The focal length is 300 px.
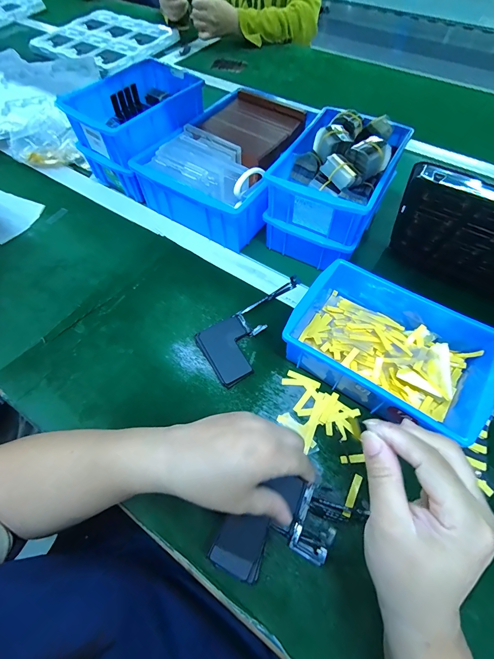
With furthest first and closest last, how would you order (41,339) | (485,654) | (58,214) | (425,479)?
(58,214) > (41,339) > (485,654) > (425,479)

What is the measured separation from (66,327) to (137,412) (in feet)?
0.526

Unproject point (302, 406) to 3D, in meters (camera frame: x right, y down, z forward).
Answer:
(0.063, 0.087, 0.345)

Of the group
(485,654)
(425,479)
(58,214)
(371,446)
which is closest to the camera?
(425,479)

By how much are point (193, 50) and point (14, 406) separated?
3.423ft

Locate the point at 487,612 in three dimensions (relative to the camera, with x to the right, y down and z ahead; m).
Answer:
(0.204, 0.240, 0.257)

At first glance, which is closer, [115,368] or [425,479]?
[425,479]

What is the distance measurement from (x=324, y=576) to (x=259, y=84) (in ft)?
3.262

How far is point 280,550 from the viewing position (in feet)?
0.916

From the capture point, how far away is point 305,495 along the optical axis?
0.261 meters

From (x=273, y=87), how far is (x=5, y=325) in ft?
2.668

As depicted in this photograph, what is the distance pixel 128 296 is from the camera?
42.7cm

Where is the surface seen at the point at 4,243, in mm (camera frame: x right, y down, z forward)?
(-387, -136, 484)

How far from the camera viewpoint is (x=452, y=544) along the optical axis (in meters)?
0.163

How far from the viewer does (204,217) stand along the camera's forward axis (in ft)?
1.482

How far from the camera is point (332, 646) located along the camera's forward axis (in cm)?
24.8

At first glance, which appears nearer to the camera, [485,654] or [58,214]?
[485,654]

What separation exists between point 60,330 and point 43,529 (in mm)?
232

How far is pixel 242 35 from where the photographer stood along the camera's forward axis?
86.5 centimetres

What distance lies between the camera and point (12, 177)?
1.875 ft

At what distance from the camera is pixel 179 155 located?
0.470 m

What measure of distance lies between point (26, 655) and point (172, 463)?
0.118 m

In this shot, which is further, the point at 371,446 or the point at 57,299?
the point at 57,299
